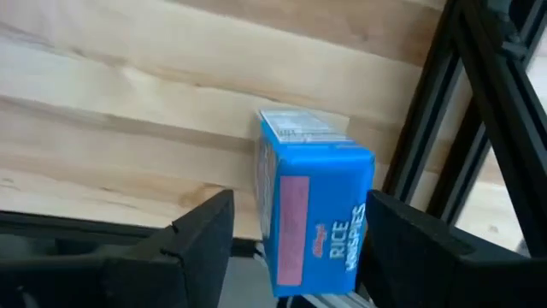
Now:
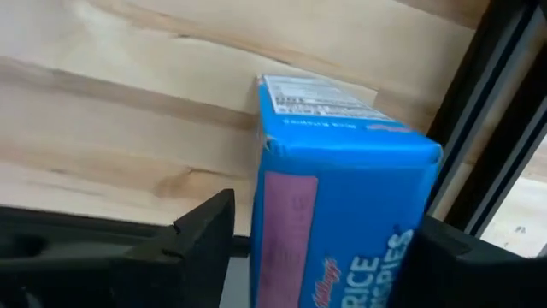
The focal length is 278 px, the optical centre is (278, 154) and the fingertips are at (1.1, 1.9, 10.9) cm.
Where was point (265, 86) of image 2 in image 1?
[265, 121]
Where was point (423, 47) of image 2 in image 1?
[382, 82]
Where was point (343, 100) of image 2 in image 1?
[320, 128]
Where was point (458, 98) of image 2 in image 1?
[414, 120]
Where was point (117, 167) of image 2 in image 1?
[150, 184]
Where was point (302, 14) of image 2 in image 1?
[287, 64]
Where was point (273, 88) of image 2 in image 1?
[272, 123]
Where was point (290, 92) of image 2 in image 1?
[284, 125]
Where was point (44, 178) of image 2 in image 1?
[95, 195]
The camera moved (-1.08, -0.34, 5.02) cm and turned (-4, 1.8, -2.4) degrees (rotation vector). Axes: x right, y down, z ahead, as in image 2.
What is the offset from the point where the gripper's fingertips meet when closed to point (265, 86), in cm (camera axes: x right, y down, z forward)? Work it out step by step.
Same point in image 1: (265, 121)
Lens distortion: small
With the camera's turn undone = (265, 121) rotated by (4, -1.8, 2.4) degrees = (258, 100)
Disparity in y = 100 - 86 = 14 px
Pixels from centre = 100 - 154 = -54 px
Depth = (focal length · move down - pixels from centre · move ahead) / disparity = (278 · (-0.34) - (-54) · 5.02) / 14 = (-94.52 - (-271.08)) / 14 = 176.56 / 14 = 12.6 cm
Right of the camera = (x - centre x) · depth / focal length = (265 - 278) · 12.6 / 278 = -0.6 cm
Down from the camera = (y - centre y) · depth / focal length = (86 - 154) · 12.6 / 278 = -3.1 cm
From the fingertips = (right, down, depth) - fingertips = (-0.6, -3.1, 12.6) - (1.1, 1.9, 10.9) = (-1.7, -5.0, 1.7) cm
Between the fingers? no
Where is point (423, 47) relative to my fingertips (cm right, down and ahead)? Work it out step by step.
Same point in image 1: (382, 82)
Lens distortion: small
With the camera's turn undone = (382, 82) rotated by (4, -1.8, 2.4) degrees = (377, 66)
Disparity in x = 377 - 423 = -46 px
Pixels from centre = 377 - 278 = 99 px
Depth = (focal length · move right - pixels from centre · move ahead) / disparity = (278 · (-1.08) - 99 · 5.02) / (-46) = (-300.24 - 496.98) / (-46) = -797.22 / (-46) = 17.3 cm
Right of the camera = (x - centre x) · depth / focal length = (423 - 278) · 17.3 / 278 = 9.0 cm
Down from the camera = (y - centre y) · depth / focal length = (47 - 154) · 17.3 / 278 = -6.7 cm
From the fingertips = (right, down, depth) - fingertips = (9.0, -6.7, 17.3) - (1.1, 1.9, 10.9) = (7.9, -8.6, 6.4) cm
Between the fingers? no
